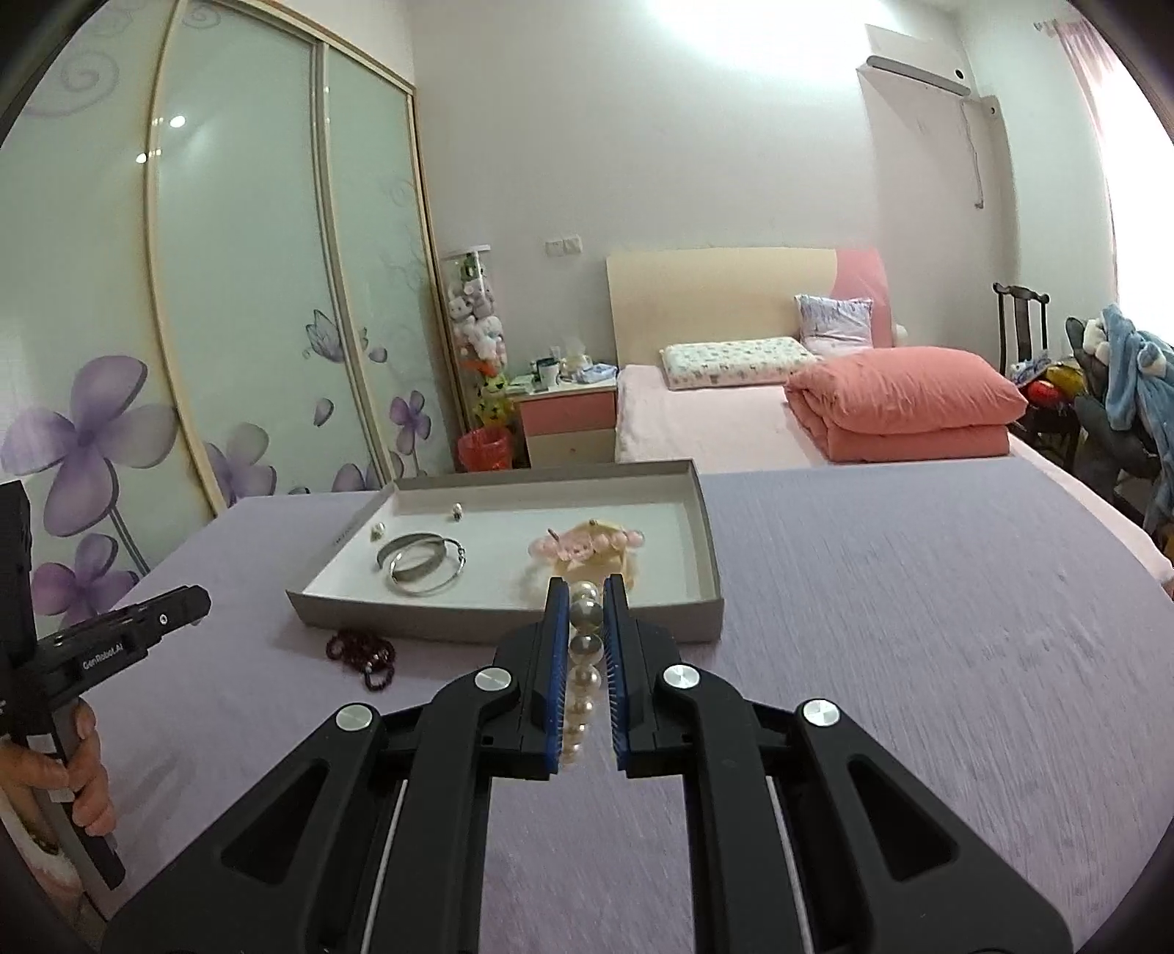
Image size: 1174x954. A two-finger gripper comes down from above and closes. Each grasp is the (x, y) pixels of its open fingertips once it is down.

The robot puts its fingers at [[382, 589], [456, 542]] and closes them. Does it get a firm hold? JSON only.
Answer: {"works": true}

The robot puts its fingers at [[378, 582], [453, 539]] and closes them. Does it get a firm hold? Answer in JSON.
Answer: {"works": true}

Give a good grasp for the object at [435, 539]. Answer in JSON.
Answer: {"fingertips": [[370, 574], [458, 542]]}

